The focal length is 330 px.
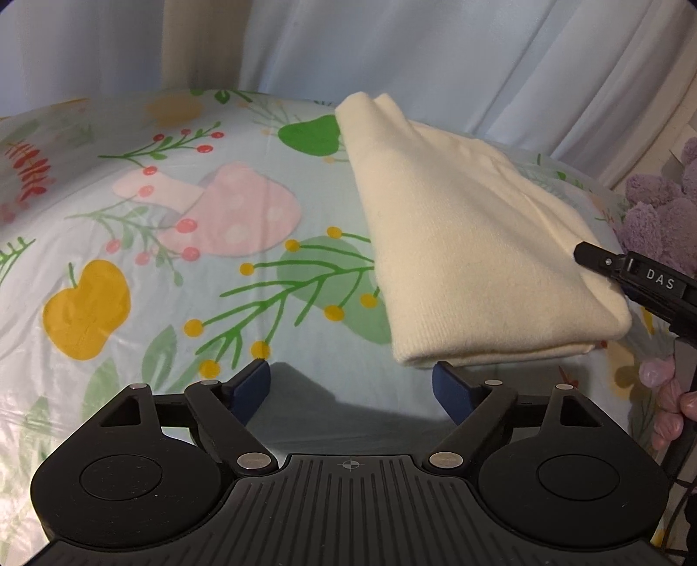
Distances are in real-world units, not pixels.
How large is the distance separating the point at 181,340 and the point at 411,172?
0.588 feet

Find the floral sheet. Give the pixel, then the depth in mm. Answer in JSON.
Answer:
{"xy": [174, 261], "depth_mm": 174}

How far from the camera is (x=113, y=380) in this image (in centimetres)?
12.8

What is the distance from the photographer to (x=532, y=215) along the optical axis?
0.238 metres

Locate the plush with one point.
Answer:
(662,213)

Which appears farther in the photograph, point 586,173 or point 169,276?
point 586,173

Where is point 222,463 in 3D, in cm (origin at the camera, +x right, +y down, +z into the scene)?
(-2.8, 3.9, 6.2)

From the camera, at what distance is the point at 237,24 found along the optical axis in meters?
0.265

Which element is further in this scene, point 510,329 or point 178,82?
point 178,82

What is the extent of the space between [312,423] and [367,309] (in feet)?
0.248

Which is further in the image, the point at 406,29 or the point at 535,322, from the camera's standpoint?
the point at 406,29

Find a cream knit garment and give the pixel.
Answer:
[458,244]

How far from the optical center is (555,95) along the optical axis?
38.3cm

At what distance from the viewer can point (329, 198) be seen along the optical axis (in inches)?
9.41

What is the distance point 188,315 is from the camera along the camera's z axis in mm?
160

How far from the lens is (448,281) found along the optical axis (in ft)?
0.528

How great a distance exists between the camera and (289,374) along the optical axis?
0.159m

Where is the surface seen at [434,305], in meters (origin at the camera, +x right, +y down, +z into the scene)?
(0.041, 0.008, 0.154)

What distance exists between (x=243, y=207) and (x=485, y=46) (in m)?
0.398

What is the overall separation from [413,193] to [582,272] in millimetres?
143
